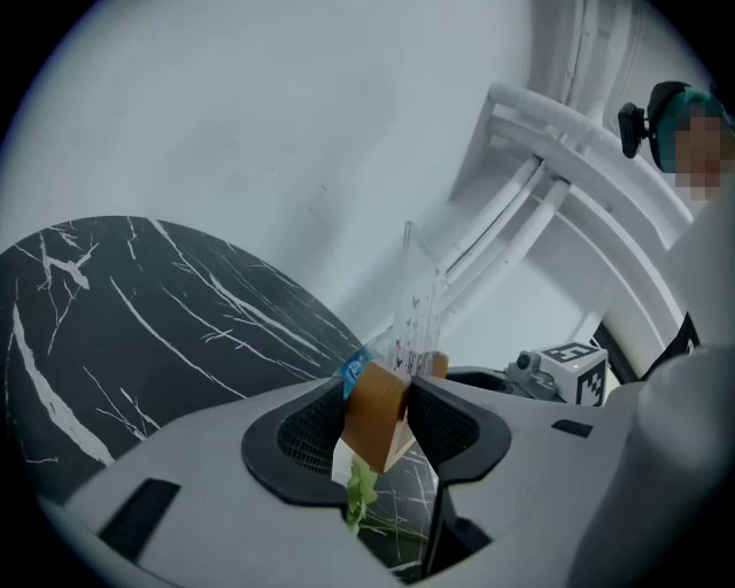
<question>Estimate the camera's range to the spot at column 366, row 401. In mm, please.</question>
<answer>The spot at column 366, row 401 sits about 101 mm away.</answer>
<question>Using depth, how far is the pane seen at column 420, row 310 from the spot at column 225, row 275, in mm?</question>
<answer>393 mm</answer>
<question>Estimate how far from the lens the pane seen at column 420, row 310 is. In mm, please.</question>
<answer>Its depth is about 113 mm.</answer>
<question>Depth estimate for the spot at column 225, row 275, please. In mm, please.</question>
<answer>About 302 mm from the camera.</answer>
